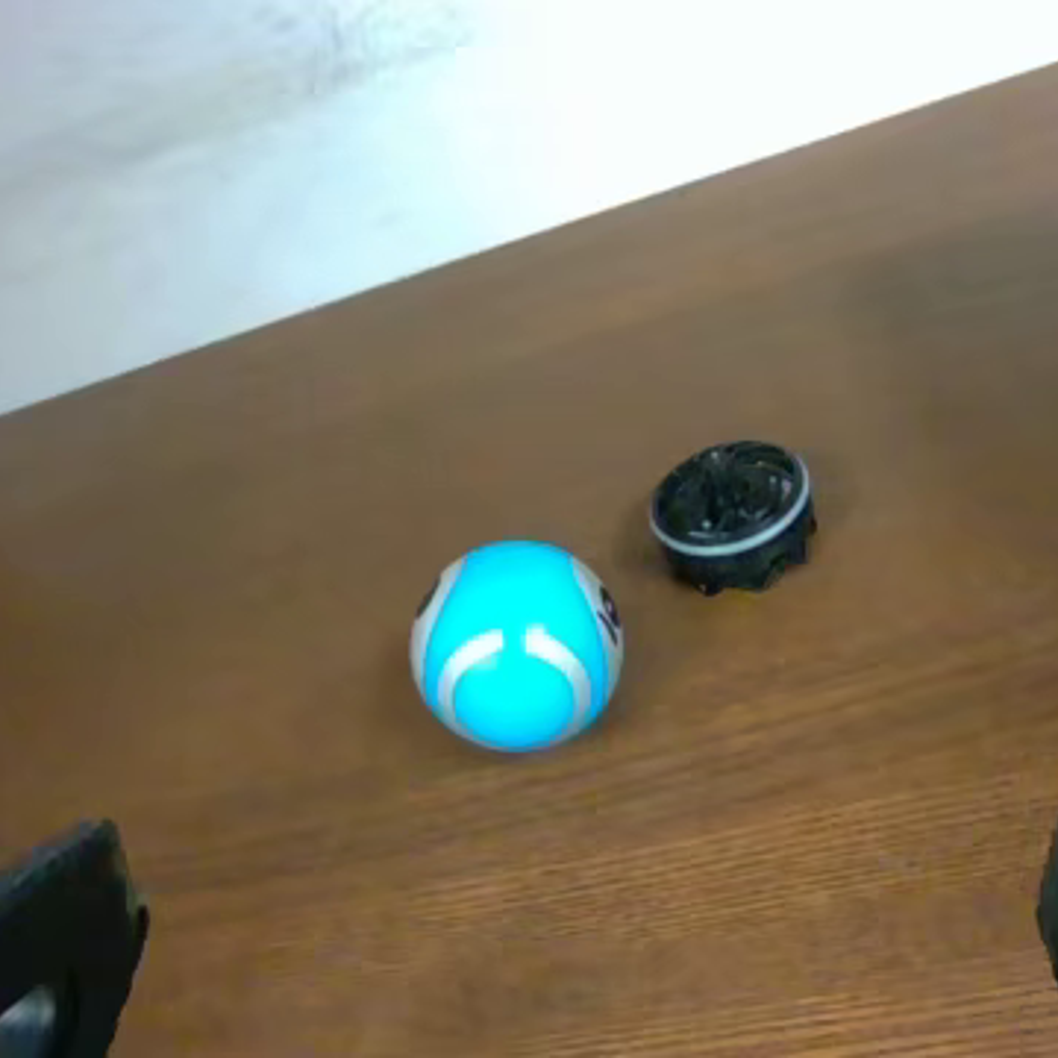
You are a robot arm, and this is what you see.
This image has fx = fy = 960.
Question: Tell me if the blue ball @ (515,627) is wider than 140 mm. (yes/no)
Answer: no

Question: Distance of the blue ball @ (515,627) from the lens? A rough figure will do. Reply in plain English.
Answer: The blue ball @ (515,627) sits 25 cm from the camera.

